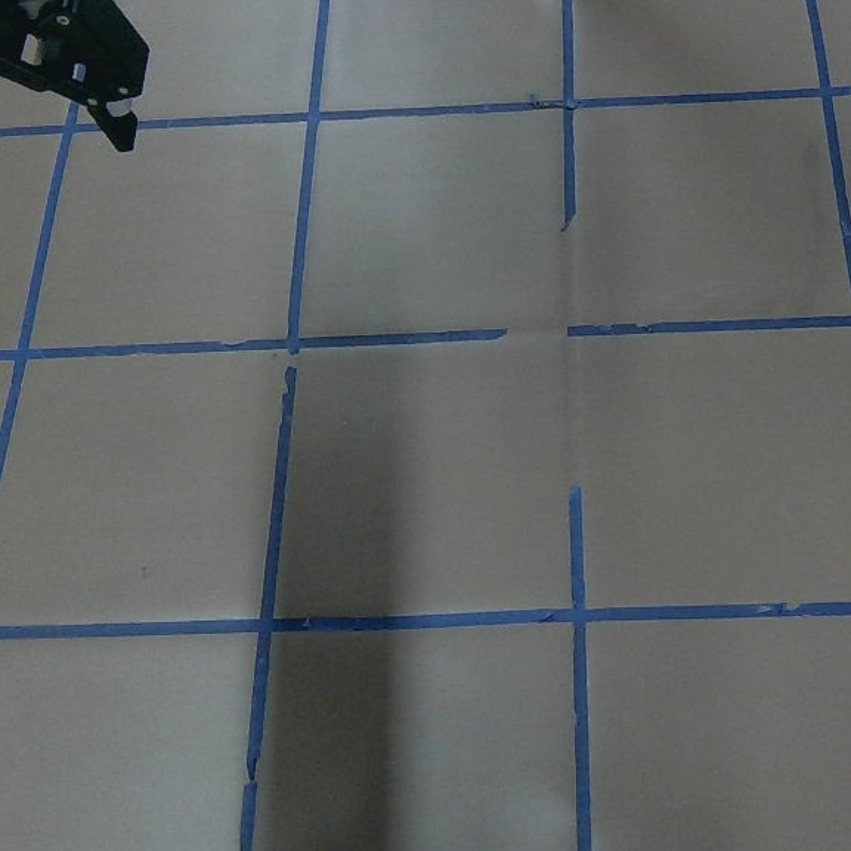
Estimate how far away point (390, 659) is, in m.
0.78
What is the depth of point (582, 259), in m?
0.91
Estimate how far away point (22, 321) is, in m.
0.91
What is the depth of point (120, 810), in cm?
74.4
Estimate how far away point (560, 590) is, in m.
0.79
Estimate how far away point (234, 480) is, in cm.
84.7
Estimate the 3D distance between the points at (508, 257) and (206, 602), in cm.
37.8
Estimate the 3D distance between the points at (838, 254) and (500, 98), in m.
0.35
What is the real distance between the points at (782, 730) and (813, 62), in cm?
60.5
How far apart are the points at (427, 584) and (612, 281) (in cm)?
30.1
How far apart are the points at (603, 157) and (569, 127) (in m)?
0.05
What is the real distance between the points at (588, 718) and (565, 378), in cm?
27.0
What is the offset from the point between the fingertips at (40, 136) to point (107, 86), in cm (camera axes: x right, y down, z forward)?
5.4, -1.4, -4.6
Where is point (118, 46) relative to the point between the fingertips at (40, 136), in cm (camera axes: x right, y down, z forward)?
7.0, -2.6, -7.0
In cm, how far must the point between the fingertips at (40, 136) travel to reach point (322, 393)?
37.5
